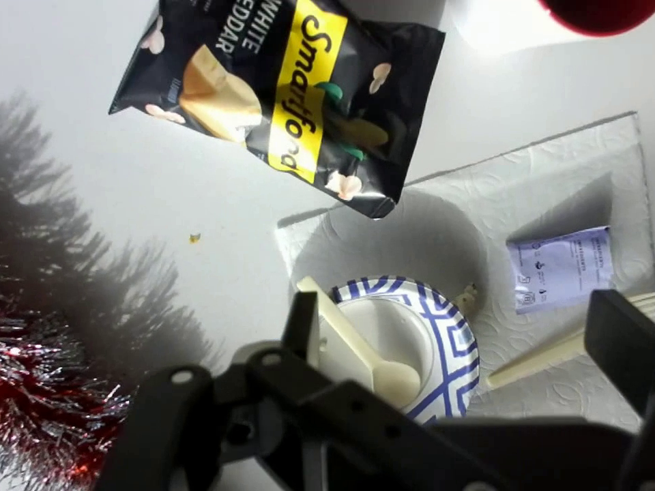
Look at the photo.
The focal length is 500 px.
purple sachet pixel: [562, 269]
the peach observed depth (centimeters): Not found
closer one (point [503, 320], point [69, 117]): point [69, 117]
